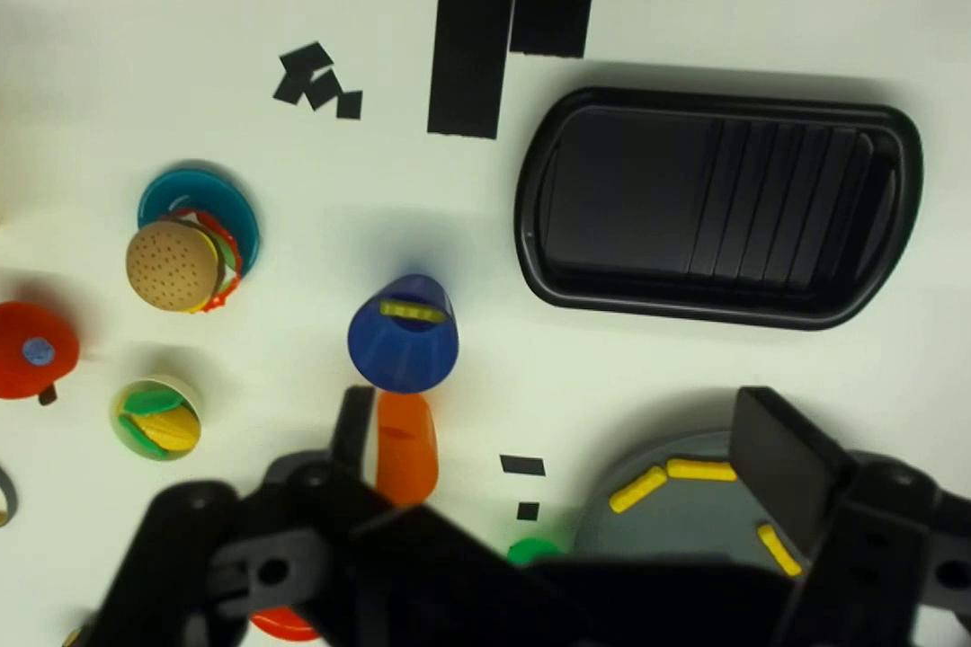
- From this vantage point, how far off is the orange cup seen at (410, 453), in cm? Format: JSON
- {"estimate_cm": 52.3}
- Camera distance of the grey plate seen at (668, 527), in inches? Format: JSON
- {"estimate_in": 22.6}
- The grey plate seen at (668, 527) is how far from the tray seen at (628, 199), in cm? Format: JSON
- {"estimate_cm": 29.2}
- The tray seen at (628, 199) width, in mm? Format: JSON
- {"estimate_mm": 152}
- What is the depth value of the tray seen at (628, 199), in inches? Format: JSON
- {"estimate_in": 18.7}
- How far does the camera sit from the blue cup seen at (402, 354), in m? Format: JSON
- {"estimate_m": 0.509}
